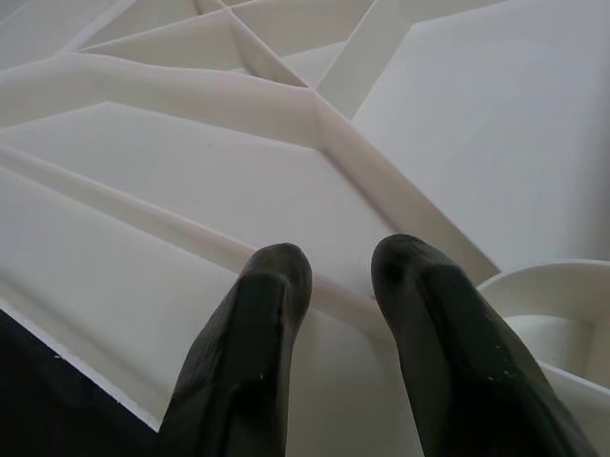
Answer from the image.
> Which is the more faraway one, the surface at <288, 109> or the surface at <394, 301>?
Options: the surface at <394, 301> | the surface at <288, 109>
the surface at <288, 109>
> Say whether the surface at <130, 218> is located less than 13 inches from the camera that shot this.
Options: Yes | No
Yes
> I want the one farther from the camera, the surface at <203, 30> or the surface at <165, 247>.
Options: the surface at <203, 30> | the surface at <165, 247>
the surface at <203, 30>
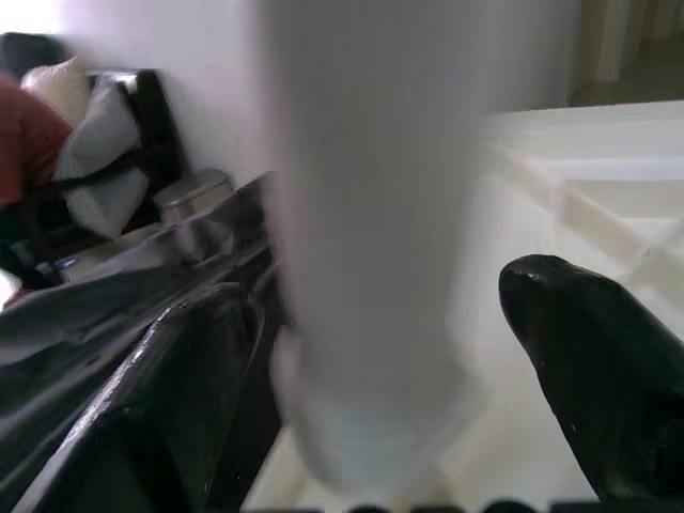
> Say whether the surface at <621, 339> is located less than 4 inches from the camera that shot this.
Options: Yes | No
Yes
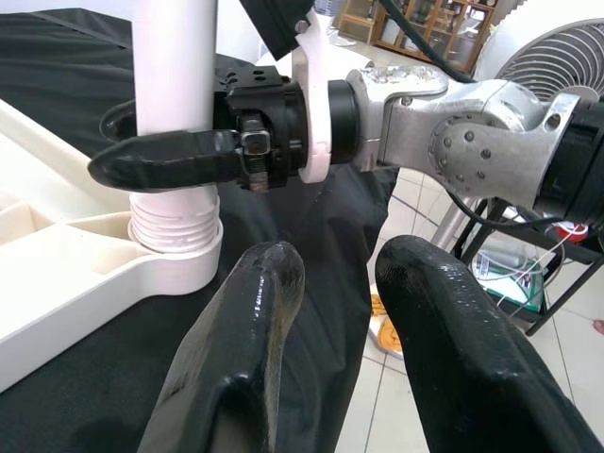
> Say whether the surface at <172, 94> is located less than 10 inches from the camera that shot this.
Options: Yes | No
Yes
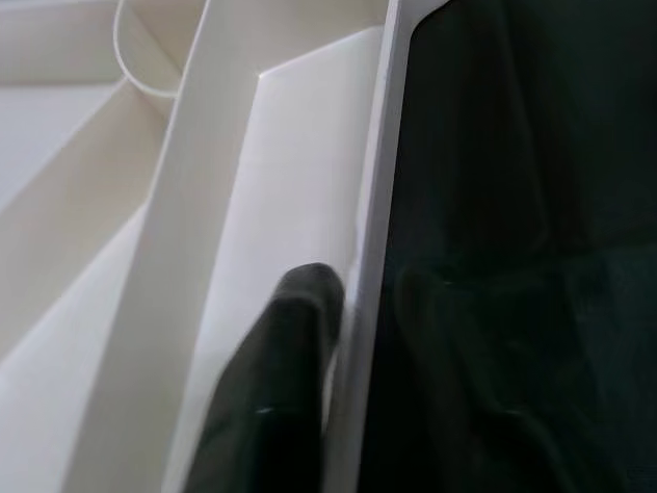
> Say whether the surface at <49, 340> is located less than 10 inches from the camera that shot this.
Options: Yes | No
Yes
